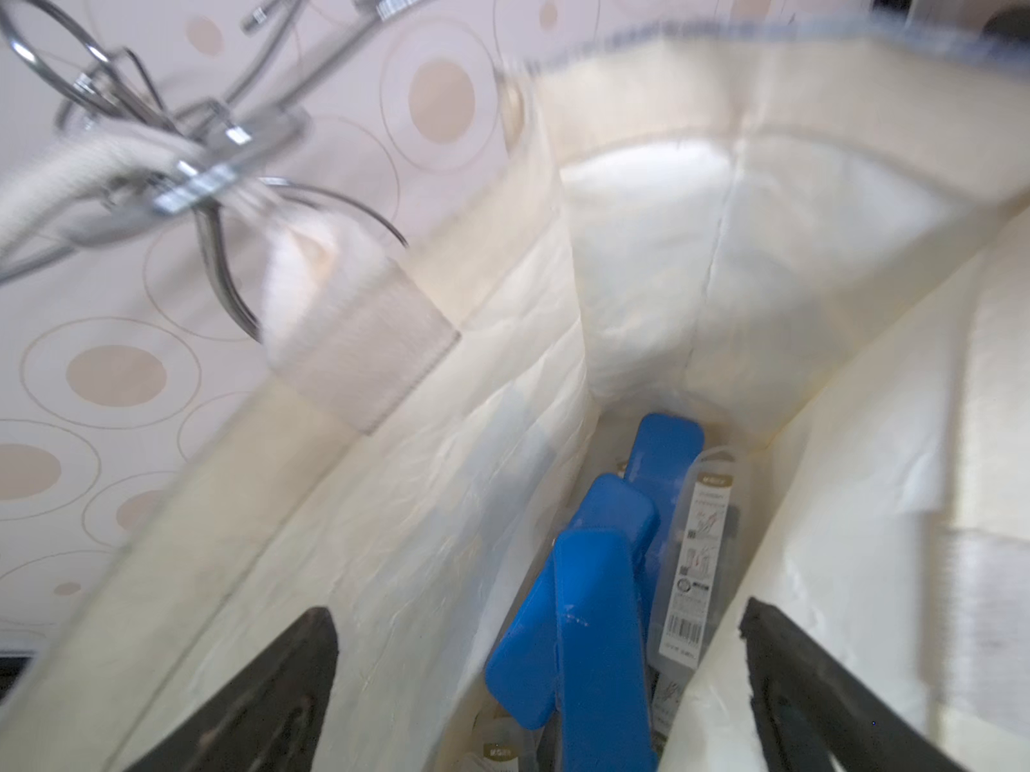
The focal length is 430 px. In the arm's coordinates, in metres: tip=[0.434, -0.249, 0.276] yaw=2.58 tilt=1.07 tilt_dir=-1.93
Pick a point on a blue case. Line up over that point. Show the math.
Blue case: at (602, 671)
Where the gripper would land: (662, 660)
Offset right in the image ~ -0.032 m
Offset up in the image ~ -0.005 m
Image right, in the arm's axes = (cos(yaw), sin(yaw)) = (cos(2.58), sin(2.58)) = (-0.846, 0.533)
Image up, in the arm's axes = (-sin(yaw), cos(yaw)) = (-0.533, -0.846)
Move = offset right * image right + offset up * image up = -0.032 * (-0.846, 0.533) + (-0.005) * (-0.533, -0.846) = (0.030, -0.013) m
New position = tip + move = (0.434, -0.249) + (0.030, -0.013) = (0.464, -0.262) m
Distance to move = sqrt(0.030**2 + (-0.013)**2) = 0.033 m
Lined up before the move (within 0.02 m)? 0.033 >= 0.02, so no
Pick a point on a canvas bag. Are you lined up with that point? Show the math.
Canvas bag: at (821, 237)
Where the gripper would land: (662, 660)
Offset right in the image ~ 0.092 m
Offset up in the image ~ 0.107 m
Image right, in the arm's axes = (cos(yaw), sin(yaw)) = (cos(2.58), sin(2.58)) = (-0.846, 0.533)
Image up, in the arm's axes = (-sin(yaw), cos(yaw)) = (-0.533, -0.846)
Move = offset right * image right + offset up * image up = 0.092 * (-0.846, 0.533) + 0.107 * (-0.533, -0.846) = (-0.135, -0.041) m
New position = tip + move = (0.434, -0.249) + (-0.135, -0.041) = (0.299, -0.290) m
Distance to move = sqrt((-0.135)**2 + (-0.041)**2) = 0.141 m
Lined up (within 0.02 m)? 0.141 >= 0.02, so no
